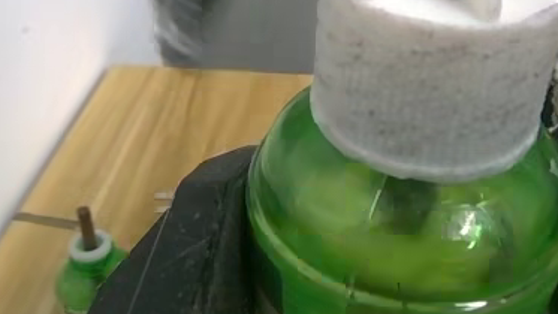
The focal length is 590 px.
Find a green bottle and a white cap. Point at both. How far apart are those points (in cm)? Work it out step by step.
Green bottle: pixel (403, 290), depth ≈ 6.3 cm
White cap: pixel (443, 2), depth ≈ 5.5 cm
Offset across the image ≈ 2.9 cm
Depth offset = 6.3 - 5.5 = 0.8 cm
Straight-line distance = √(offset across the image² + depth offset²) = √(2.9² + 0.8²) = 3.0 cm
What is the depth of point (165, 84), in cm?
53.3
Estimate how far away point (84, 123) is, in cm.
47.5
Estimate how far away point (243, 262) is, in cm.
7.3
